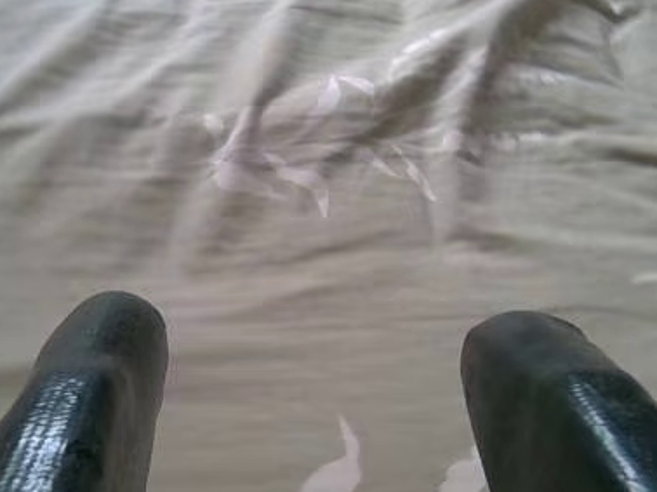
What's the distance from my viewpoint to the surface at (167,93)? Use a full sentence.
Seen from the camera, the surface at (167,93) lies at a depth of 40.2 centimetres.
What depth would a depth sensor at the camera report for the surface at (588,122)? Use a full sentence.
The surface at (588,122) sits 40.8 centimetres from the camera.
Compute the depth of the surface at (435,244) in camera coordinates. Use a full sentence.
The surface at (435,244) is at a depth of 34.9 centimetres.
How far is the surface at (569,228) from me, looking through this camera? Use a full sentence.
The surface at (569,228) lies at roughly 35.9 centimetres from the camera.
What's the depth of the surface at (68,188) in this frame? Use a full sentence.
The camera is separated from the surface at (68,188) by 35.6 centimetres.
how far between the surface at (167,93) and the surface at (68,188)
Use a full sentence.
A string stretched from the surface at (167,93) to the surface at (68,188) would measure 8.5 centimetres.
